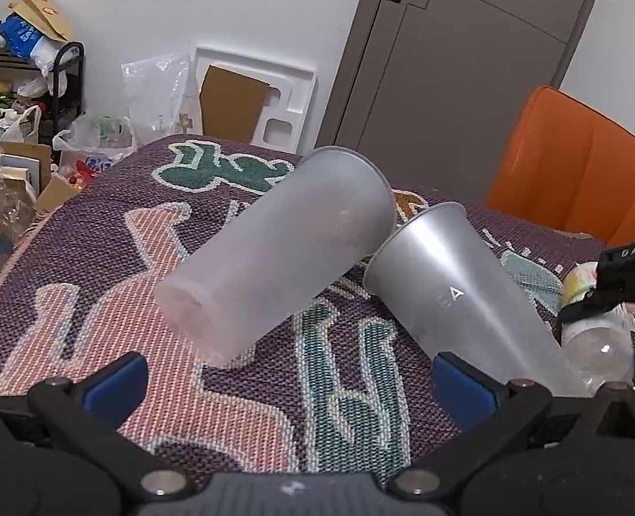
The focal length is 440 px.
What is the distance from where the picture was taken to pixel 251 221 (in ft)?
0.767

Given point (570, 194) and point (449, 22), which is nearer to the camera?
point (570, 194)

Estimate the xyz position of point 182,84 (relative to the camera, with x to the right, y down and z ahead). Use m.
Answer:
(-0.441, -0.576, 1.303)

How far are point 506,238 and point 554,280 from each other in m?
0.073

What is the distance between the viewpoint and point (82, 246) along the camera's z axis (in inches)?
10.01

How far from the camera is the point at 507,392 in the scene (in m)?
0.098

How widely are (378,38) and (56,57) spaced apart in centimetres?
112.3

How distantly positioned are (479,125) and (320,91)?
629 millimetres

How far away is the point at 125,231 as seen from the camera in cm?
27.6

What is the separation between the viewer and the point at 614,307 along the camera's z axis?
0.253 meters

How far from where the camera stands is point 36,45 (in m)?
1.122

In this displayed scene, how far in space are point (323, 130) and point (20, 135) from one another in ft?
3.546

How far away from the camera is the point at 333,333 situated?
0.259 metres

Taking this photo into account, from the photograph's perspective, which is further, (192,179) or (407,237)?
(192,179)

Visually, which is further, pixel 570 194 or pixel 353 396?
pixel 570 194

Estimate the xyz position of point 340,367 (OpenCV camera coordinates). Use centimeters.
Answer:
(1.3, 6.2, 24.0)

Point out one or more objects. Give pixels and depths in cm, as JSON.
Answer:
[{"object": "frosted cup", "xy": [278, 254], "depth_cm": 23.4}]

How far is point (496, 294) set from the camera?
23.3 cm
